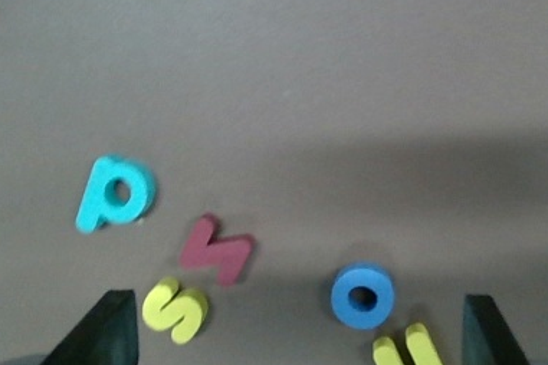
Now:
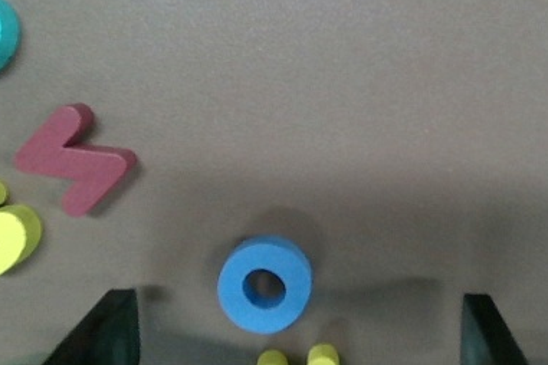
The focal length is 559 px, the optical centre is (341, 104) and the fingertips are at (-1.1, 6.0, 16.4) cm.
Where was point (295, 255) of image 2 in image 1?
[376, 271]
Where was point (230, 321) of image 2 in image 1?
[346, 325]
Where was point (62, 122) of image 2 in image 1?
[202, 229]
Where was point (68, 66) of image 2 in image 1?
[191, 192]
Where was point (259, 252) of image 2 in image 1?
[352, 276]
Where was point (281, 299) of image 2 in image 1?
[375, 302]
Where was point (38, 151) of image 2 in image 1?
[192, 251]
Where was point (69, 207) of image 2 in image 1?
[222, 281]
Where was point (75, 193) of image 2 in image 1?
[223, 271]
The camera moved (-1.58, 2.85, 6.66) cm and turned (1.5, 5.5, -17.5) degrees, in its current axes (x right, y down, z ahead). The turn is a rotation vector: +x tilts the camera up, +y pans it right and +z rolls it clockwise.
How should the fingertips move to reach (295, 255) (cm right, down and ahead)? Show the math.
In image 1: (376, 271)
Lens distortion: small
Without the rotation = (376, 271) rotated by (-1.5, -5.5, 17.5) degrees = (269, 282)
Disparity in y = 282 - 255 = 27 px
Pixels from centre = 282 - 104 = 178 px
Depth = (focal length * move down - pixels from centre * move ahead) / disparity = (559 * 2.85 - 178 * 6.66) / 27 = (1593.15 - 1185.48) / 27 = 407.67 / 27 = 15.1 cm
Right of the camera = (x - centre x) * depth / focal length = (295 - 341) * 15.1 / 559 = -1.2 cm
Down from the camera = (y - centre y) * depth / focal length = (255 - 104) * 15.1 / 559 = 4.1 cm
Offset = (right, down, depth) - fingertips = (-1.2, 4.1, 15.1) - (-1.1, 6.0, 16.4) = (-0.1, -1.9, -1.3) cm
Between the fingers? no
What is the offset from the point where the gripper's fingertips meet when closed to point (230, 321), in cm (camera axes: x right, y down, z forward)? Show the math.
In image 1: (346, 325)
Lens distortion: small
Without the rotation = (346, 325) rotated by (-1.5, -5.5, 17.5) degrees = (222, 327)
Disparity in x = 222 - 230 = -8 px, too small to triangulate
Depth ~ 15.7 cm
Right of the camera = (x - centre x) * depth / focal length = (230 - 341) * 15.7 / 559 = -3.1 cm
Down from the camera = (y - centre y) * depth / focal length = (321 - 104) * 15.7 / 559 = 6.1 cm
Offset = (right, down, depth) - fingertips = (-3.1, 6.1, 15.7) - (-1.1, 6.0, 16.4) = (-2.0, 0.1, -0.7) cm
Between the fingers? maybe
